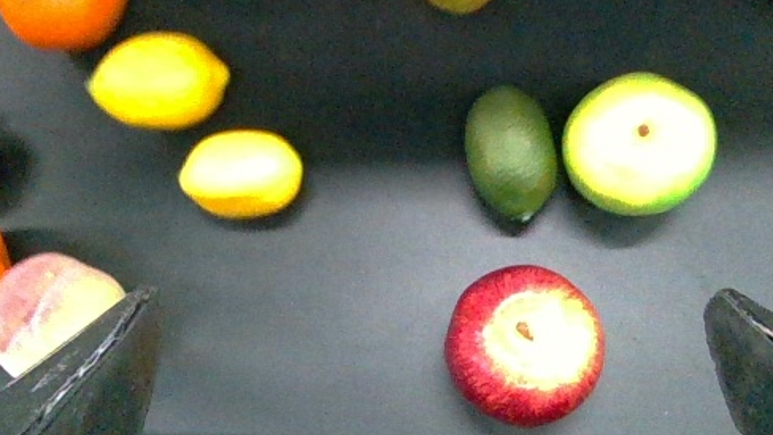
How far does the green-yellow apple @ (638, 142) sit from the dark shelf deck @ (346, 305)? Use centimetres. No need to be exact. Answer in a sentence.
The real-world distance between the dark shelf deck @ (346, 305) and the green-yellow apple @ (638, 142) is approximately 20 cm.
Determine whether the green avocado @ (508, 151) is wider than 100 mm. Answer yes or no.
No.
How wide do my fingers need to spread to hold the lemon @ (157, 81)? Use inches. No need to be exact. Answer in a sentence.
A grasp on the lemon @ (157, 81) requires a jaw opening of about 3 in.
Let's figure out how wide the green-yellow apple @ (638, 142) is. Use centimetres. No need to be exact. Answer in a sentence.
The span of the green-yellow apple @ (638, 142) from edge to edge is 9 cm.
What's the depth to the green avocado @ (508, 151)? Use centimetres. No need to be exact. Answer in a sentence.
The green avocado @ (508, 151) appears at a camera distance of 37 cm.
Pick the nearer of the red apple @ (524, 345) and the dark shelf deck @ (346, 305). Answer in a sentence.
Measured from the camera, the closer of the red apple @ (524, 345) and the dark shelf deck @ (346, 305) is the red apple.
